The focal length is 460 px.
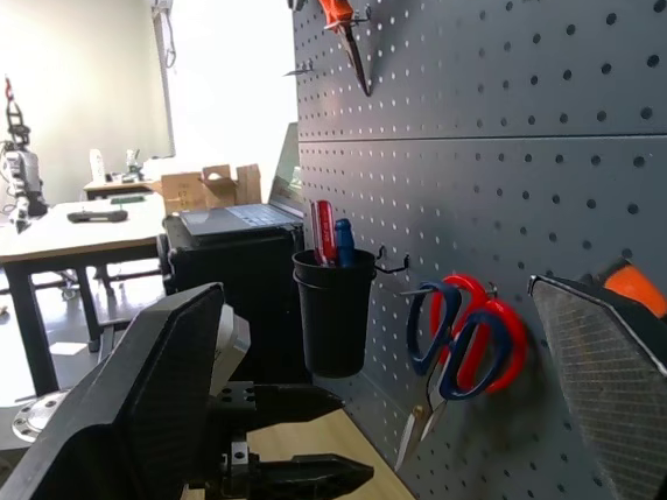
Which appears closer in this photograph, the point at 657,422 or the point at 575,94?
the point at 657,422

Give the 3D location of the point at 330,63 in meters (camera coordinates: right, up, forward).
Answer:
(-0.003, 0.238, 0.587)

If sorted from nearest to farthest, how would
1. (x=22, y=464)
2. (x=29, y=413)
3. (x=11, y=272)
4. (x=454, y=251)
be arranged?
(x=22, y=464) → (x=29, y=413) → (x=454, y=251) → (x=11, y=272)

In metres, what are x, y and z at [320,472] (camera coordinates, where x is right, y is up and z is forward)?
(-0.009, -0.152, 0.311)

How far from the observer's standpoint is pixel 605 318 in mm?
79

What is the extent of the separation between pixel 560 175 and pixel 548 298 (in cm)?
21.4

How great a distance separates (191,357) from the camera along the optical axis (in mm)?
84

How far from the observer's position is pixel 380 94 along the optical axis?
48.6 cm

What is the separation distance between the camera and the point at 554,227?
0.971 ft

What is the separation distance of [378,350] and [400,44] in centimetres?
33.8

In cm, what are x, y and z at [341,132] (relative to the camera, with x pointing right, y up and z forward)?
(1.0, 15.0, 59.0)

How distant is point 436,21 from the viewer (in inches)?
14.91

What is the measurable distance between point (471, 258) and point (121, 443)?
0.35m

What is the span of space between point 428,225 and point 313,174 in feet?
1.02

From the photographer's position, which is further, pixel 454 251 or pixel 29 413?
pixel 454 251

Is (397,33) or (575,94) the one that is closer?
(575,94)

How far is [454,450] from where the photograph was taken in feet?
1.36

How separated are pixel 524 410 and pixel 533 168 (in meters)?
0.17

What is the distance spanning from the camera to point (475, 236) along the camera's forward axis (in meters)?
0.37

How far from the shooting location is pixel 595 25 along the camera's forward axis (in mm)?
255

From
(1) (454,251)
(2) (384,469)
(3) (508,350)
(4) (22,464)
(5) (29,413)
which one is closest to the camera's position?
(4) (22,464)

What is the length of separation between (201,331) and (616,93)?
260mm

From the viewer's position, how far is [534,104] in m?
0.30
